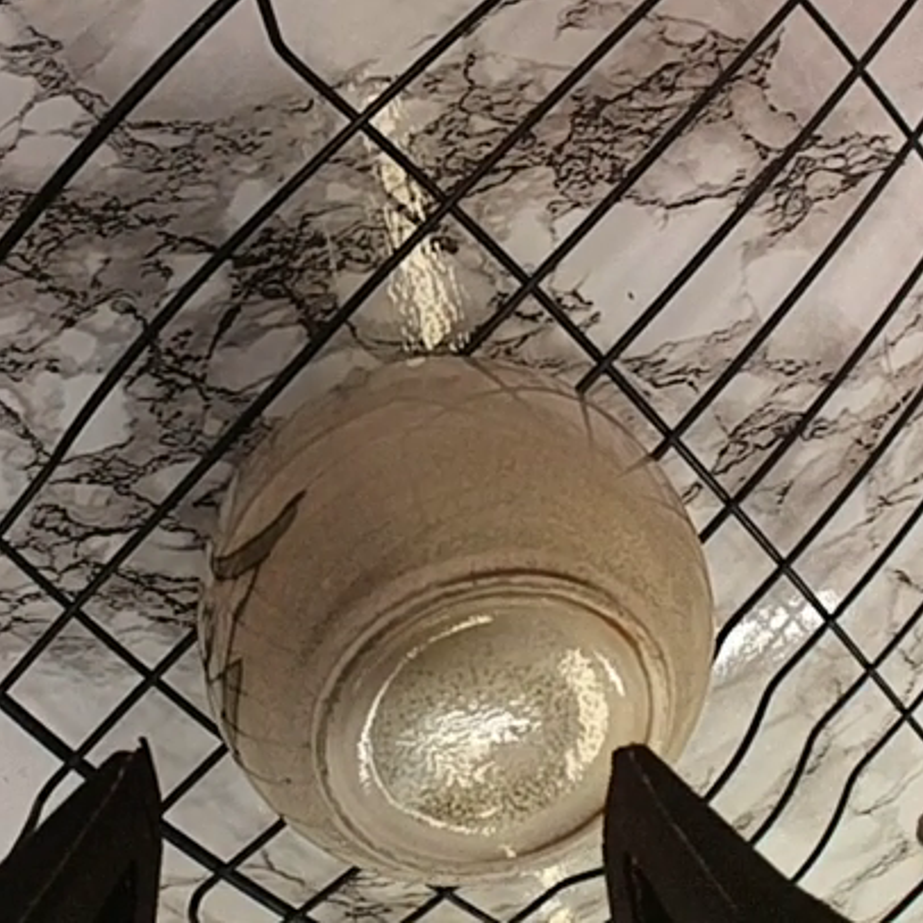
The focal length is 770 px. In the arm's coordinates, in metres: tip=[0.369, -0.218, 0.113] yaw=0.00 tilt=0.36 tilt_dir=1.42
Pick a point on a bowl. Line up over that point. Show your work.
Bowl: at (458, 605)
Going straight down, the gripper lands at: (374, 724)
Offset right in the image: about 0.013 m
Offset up in the image: about 0.019 m
Image right, in the arm's axes = (cos(yaw), sin(yaw)) = (cos(0.00), sin(0.00)) = (1.000, 0.000)
Image up, in the arm's axes = (-sin(yaw), cos(yaw)) = (0.000, 1.000)
Move = offset right * image right + offset up * image up = 0.013 * (1.000, 0.000) + 0.019 * (0.000, 1.000) = (0.013, 0.019) m
Goal = tip + move = (0.369, -0.218) + (0.013, 0.019) = (0.382, -0.199) m
Length of the move = sqrt(0.013^2 + 0.019^2) = 0.023 m
Lined up to begin with (within 0.02 m)? 0.023 >= 0.02, so no
